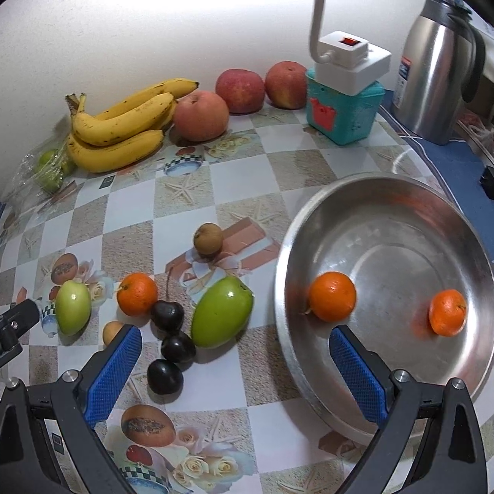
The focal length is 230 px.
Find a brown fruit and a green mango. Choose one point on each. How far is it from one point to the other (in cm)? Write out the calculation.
Brown fruit: at (209, 238), depth: about 19.1 cm
Green mango: at (222, 311), depth: about 15.5 cm
Gap across the image: about 5.4 cm
Depth gap = 19.1 - 15.5 = 3.6 cm
Distance = sqrt(gap across the image^2 + depth gap^2) = sqrt(5.4^2 + 3.6^2) = 6.5 cm
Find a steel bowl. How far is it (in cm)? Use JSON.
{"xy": [402, 213], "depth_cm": 19.0}
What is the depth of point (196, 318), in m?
0.159
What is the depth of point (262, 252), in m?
0.203
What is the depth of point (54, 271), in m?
0.234
